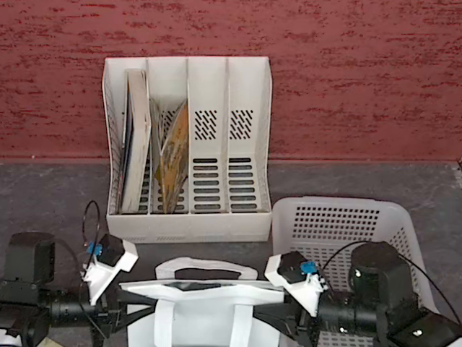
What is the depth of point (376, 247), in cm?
65.5
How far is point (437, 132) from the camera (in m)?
1.208
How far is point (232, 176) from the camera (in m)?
1.199
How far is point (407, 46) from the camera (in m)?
1.034
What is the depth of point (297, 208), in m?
1.037
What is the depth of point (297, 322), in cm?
69.0
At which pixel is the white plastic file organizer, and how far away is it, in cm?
(182, 136), 104.1 cm
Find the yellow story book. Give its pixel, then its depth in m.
(170, 128), 0.967 m
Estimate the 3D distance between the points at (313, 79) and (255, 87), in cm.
12.5
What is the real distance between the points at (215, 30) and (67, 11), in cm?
27.9
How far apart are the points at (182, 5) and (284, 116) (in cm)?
34.9
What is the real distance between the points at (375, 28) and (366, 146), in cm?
31.9
